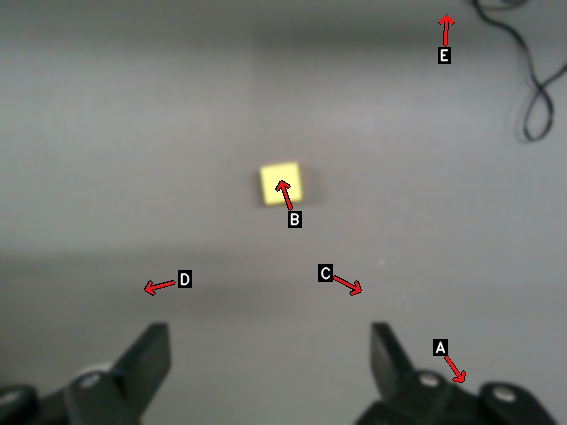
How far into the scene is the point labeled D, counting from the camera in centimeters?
54 centimetres
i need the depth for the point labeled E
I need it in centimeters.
46 centimetres
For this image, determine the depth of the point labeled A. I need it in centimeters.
55 centimetres
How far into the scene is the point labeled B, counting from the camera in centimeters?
46 centimetres
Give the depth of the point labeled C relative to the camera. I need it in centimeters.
53 centimetres
